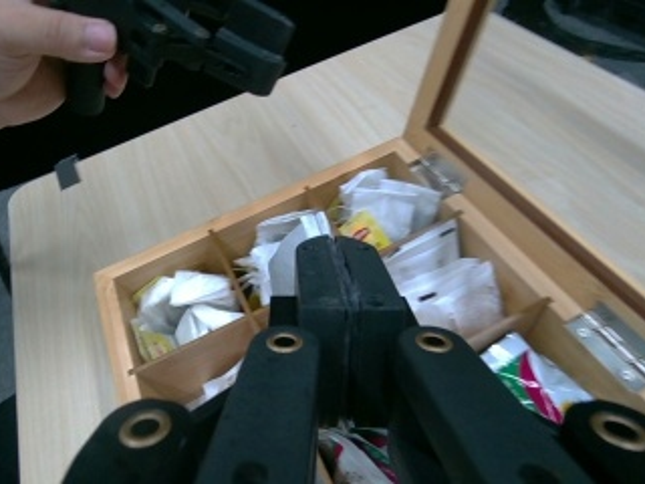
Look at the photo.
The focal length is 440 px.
For the log: distance between the surface at (379, 115) and the surface at (591, 343)?
Answer:
about 30.1 centimetres
Which has more distance from the camera: the surface at (150, 170) or the surface at (5, 95)?
Answer:
the surface at (150, 170)
How far into the scene is the surface at (379, 115), counting from the camera?
Answer:
about 44.9 centimetres
In the actual world, the surface at (228, 240) is how far from the surface at (5, 95)?
Answer:
about 15.3 centimetres
Need depth of the surface at (246, 208) from the camera.
Answer:
about 28.9 centimetres
